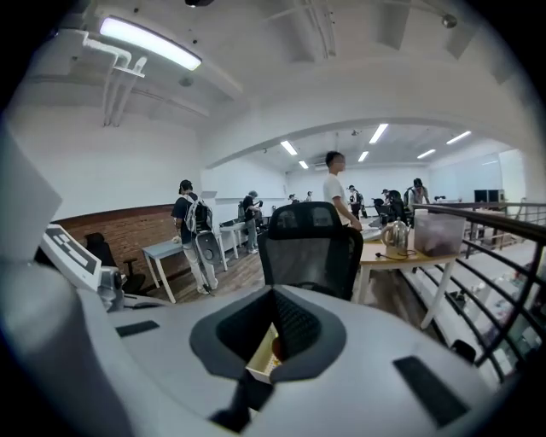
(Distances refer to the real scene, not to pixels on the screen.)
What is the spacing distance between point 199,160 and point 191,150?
281mm

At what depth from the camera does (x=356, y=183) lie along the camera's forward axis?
497.7 centimetres

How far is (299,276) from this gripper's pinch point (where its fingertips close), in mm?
569

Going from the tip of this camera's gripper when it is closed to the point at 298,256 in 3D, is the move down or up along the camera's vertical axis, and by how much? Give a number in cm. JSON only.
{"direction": "down", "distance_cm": 12.6}

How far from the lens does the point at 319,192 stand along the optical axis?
5476 millimetres

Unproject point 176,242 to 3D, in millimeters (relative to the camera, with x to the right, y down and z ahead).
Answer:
(-1539, 356, 1783)

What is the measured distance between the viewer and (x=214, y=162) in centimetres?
236.1

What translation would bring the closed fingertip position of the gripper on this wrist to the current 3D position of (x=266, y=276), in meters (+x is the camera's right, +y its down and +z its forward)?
(-0.024, 0.252, 0.561)

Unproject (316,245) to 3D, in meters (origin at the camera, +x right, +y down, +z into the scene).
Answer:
(0.214, 0.119, 0.596)

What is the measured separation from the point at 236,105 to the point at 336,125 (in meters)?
1.782

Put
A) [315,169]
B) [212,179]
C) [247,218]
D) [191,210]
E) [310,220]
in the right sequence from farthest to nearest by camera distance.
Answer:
[315,169] → [247,218] → [212,179] → [191,210] → [310,220]

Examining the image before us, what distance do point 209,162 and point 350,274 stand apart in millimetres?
2912

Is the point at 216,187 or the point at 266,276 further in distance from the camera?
the point at 216,187

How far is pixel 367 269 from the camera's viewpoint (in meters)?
0.698

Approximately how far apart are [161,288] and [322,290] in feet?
8.610

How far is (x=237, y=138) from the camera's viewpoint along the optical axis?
2.009m

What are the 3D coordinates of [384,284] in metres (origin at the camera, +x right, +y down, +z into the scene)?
(1.470, 0.840, 1.277)

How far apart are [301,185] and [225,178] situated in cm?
365.5

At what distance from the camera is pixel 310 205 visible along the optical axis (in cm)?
58.4

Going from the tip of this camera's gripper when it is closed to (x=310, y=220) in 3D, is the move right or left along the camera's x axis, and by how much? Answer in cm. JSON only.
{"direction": "right", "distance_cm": 18.6}

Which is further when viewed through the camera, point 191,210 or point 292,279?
point 191,210

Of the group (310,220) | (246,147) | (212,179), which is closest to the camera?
(310,220)

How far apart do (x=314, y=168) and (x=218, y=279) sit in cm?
542.6

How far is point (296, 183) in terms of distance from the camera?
5818 millimetres

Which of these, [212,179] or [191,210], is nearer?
[191,210]

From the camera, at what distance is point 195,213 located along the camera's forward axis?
1.519 meters

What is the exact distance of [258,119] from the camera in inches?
70.03
